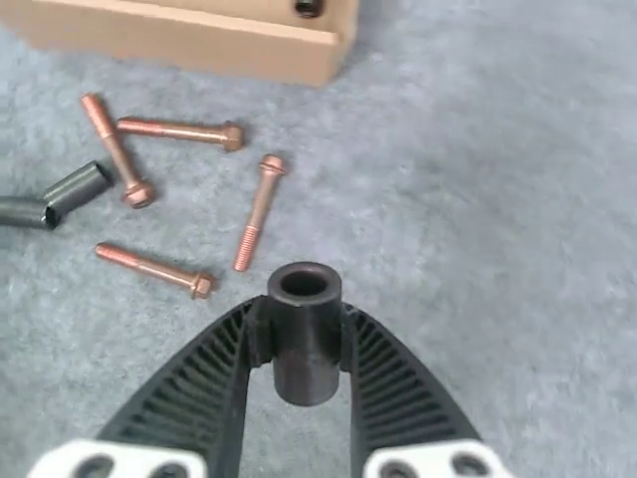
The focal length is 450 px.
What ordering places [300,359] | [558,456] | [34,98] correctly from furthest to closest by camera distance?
1. [558,456]
2. [34,98]
3. [300,359]

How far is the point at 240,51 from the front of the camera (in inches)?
9.57

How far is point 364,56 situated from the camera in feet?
0.96

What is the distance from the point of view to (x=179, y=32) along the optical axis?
0.23m

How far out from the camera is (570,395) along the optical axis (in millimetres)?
310

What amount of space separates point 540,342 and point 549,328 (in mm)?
11

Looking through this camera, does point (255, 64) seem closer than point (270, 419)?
Yes

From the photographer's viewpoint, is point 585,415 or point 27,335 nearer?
point 27,335

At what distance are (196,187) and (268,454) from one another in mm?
177

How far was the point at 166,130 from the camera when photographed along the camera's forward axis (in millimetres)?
273

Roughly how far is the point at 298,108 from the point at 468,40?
0.402ft

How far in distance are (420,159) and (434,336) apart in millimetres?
118

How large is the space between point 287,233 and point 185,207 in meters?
0.07

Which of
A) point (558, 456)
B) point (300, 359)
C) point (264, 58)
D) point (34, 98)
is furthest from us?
point (558, 456)

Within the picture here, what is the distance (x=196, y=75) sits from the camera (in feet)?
0.93

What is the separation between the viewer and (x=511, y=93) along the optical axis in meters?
0.30

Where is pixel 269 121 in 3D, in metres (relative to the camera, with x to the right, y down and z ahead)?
(-0.038, -0.075, 0.288)

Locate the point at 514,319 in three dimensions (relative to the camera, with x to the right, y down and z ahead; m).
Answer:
(0.126, 0.054, 0.305)

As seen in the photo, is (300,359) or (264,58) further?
(264,58)

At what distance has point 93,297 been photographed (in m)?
0.28

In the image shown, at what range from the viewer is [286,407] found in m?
0.29

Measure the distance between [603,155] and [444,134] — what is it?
114 mm

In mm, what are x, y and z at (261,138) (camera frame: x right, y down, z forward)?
(-43, -64, 288)
